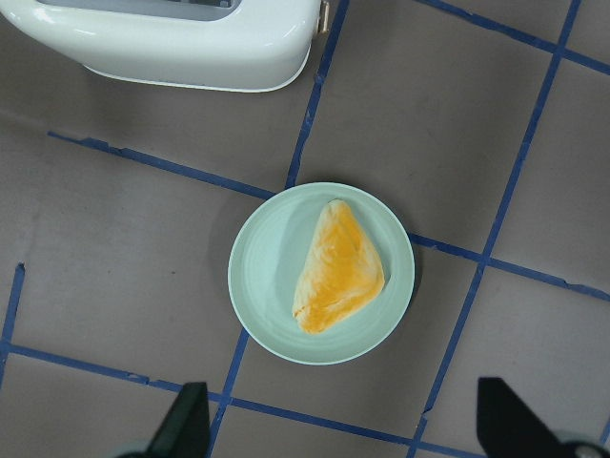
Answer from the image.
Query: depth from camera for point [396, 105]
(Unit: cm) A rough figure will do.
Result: Roughly 47 centimetres from the viewpoint.
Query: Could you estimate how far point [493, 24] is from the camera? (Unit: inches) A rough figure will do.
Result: Looks like 18 inches.
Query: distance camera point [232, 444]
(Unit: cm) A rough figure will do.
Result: About 52 centimetres.
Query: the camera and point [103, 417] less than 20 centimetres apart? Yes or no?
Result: No.
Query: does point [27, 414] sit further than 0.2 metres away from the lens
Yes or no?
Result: Yes.
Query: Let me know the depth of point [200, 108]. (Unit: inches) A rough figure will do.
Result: Point [200, 108] sits about 18 inches away.
